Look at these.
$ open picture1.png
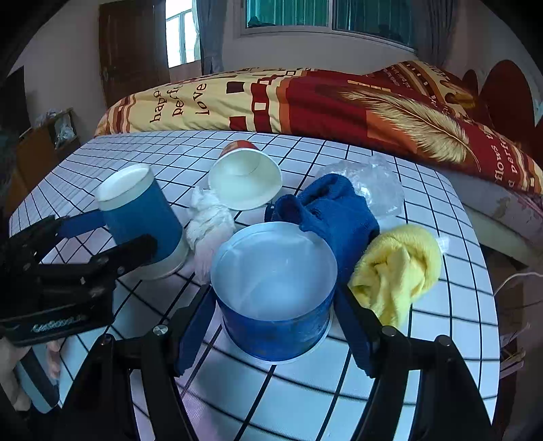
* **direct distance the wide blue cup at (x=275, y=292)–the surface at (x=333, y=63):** 74.8 inches
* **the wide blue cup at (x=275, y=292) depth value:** 3.9 inches
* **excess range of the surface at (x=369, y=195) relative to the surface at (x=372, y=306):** 3.1 inches
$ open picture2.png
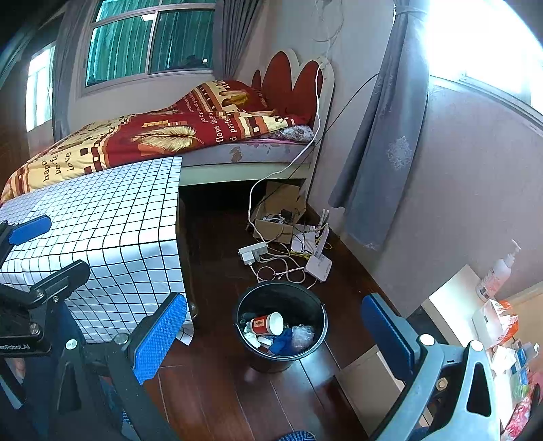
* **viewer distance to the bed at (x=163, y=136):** 29.6 inches
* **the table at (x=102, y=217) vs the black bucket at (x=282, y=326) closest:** the table
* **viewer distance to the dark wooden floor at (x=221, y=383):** 20.6 inches
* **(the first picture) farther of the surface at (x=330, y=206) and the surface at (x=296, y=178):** the surface at (x=296, y=178)
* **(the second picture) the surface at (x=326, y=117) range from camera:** 38.3 inches
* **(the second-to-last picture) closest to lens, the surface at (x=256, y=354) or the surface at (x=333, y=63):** the surface at (x=256, y=354)
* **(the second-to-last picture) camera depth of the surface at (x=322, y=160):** 11.9 inches
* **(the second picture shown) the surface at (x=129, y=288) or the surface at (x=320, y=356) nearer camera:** the surface at (x=129, y=288)
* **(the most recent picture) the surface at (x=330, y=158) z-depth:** 40.9 inches
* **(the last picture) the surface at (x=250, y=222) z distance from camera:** 40.9 inches
